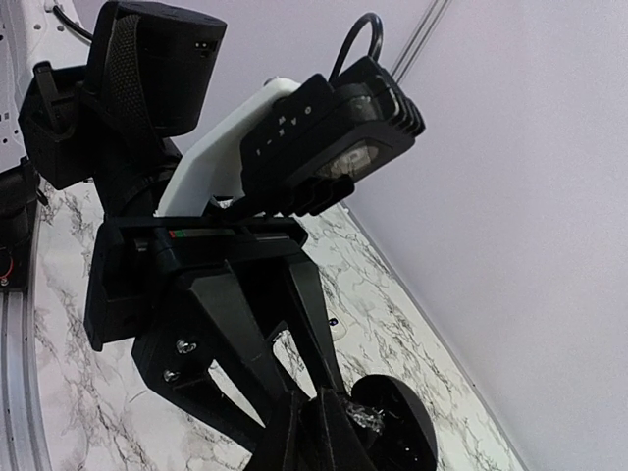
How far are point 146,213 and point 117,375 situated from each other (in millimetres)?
314

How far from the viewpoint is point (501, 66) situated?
1.892ft

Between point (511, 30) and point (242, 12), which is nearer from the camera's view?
point (511, 30)

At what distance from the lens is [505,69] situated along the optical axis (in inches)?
22.44

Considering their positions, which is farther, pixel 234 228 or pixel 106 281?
pixel 234 228

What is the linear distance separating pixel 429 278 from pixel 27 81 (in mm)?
768

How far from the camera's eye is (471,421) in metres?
0.519

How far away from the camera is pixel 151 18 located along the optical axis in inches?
4.46

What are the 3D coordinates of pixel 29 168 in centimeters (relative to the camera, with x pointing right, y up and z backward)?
(-34.4, 8.1, -31.9)

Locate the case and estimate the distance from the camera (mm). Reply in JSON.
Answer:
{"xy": [402, 428], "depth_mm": 102}

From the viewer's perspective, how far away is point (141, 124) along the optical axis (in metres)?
0.138

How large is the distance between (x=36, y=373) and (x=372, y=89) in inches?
17.22

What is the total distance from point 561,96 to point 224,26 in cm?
65.3

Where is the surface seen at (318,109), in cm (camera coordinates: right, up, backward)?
(0.3, 3.1, -8.2)

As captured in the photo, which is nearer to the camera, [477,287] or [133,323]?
[133,323]

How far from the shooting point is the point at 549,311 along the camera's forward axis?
1.666 ft

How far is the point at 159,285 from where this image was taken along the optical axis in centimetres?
10.1

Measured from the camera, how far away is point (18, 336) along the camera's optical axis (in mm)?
301
